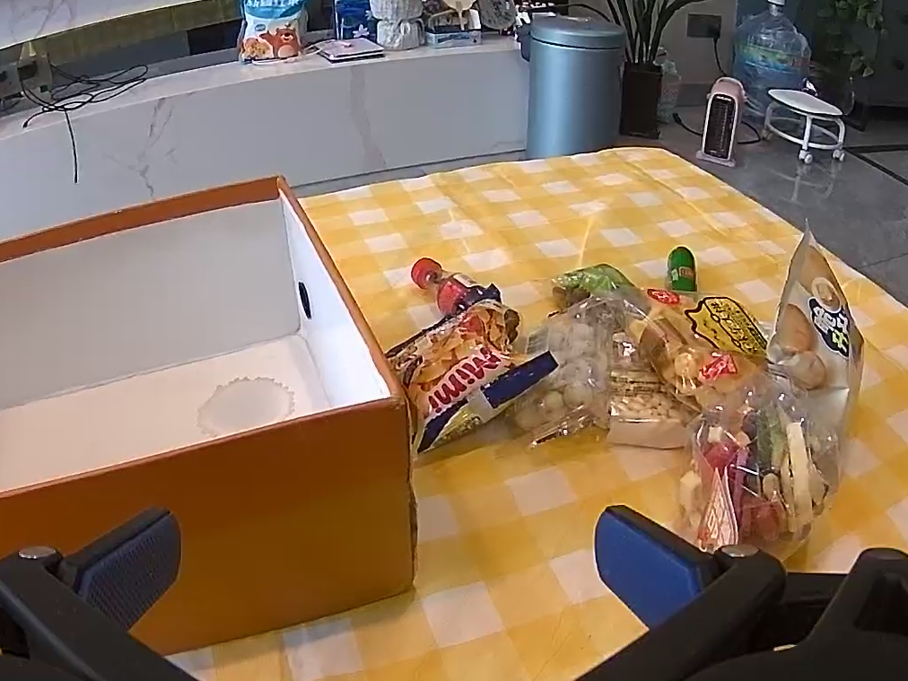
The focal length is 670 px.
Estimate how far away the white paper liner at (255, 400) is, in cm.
39.9
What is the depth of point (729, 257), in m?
0.521
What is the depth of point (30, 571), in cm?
8.6
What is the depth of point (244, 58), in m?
1.610
